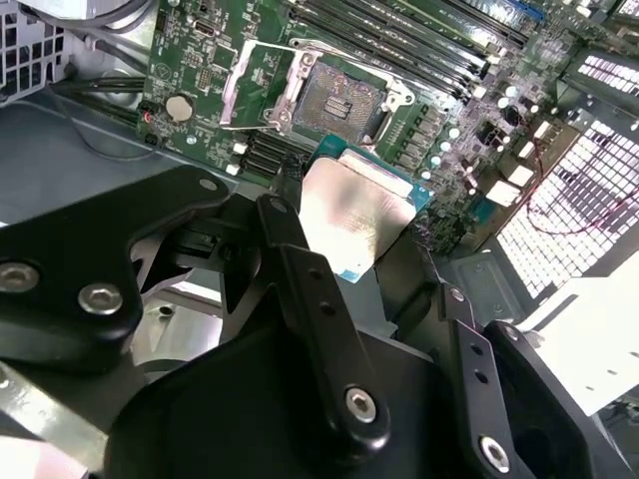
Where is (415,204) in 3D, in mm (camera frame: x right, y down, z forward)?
(38, -13, 153)

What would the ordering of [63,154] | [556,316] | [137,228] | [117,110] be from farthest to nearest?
[117,110], [63,154], [556,316], [137,228]

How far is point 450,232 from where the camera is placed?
1.228ft

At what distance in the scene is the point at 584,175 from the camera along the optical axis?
0.267 meters

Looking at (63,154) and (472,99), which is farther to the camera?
(472,99)

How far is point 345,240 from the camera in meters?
0.155

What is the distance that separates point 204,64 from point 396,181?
0.710 feet

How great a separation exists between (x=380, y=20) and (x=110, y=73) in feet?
0.705

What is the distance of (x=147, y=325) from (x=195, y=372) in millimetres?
414

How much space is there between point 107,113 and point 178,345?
22.2cm

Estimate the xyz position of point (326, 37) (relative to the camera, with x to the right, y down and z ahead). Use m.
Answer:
(0.006, -0.142, 0.279)

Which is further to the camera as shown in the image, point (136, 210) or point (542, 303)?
point (542, 303)

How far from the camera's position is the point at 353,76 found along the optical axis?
11.57 inches

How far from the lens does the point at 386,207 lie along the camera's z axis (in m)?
0.148

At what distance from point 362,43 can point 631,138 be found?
0.184 meters

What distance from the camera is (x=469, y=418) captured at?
70 millimetres

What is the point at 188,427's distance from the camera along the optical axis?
55mm

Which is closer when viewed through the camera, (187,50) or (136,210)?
(136,210)

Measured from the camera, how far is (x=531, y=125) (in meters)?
0.308

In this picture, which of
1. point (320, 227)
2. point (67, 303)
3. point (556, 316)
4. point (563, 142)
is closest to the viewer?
point (67, 303)

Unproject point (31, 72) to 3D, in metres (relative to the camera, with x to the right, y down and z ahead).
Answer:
(-0.196, -0.113, 0.268)

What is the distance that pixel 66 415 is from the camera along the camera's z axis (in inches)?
2.24

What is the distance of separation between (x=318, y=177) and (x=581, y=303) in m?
0.199
